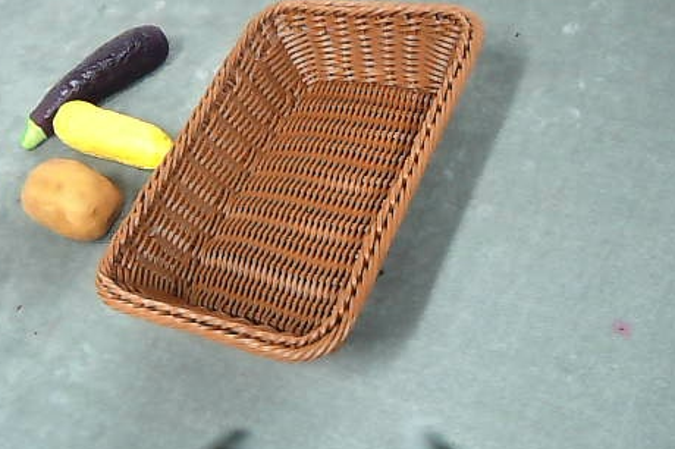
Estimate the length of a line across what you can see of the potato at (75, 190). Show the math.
True size: about 5.8 cm
Edge pixels: (53, 230), (89, 166)
Apparent size = sqrt((89 - 53)^2 + (230 - 166)^2) = 73 px
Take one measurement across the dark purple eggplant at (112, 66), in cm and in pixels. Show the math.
True size: about 15.0 cm
Edge pixels: (26, 123), (163, 34)
Apparent size = sqrt((163 - 26)^2 + (123 - 34)^2) = 163 px
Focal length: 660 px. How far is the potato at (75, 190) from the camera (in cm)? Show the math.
Distance = focal length * true size / apparent size = 660 * 5.8 / 73 = 52.4 cm
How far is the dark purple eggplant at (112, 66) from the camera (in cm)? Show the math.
Distance = focal length * true size / apparent size = 660 * 15.0 / 163 = 60.7 cm
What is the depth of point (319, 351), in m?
0.370
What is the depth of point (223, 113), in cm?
50.5
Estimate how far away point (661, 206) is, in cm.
42.4
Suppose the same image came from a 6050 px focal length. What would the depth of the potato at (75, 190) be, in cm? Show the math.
Distance = focal length * true size / apparent size = 6050 * 5.8 / 73 = 480.7 cm
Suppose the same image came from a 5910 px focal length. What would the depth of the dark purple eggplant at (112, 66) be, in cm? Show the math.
Distance = focal length * true size / apparent size = 5910 * 15.0 / 163 = 543.9 cm
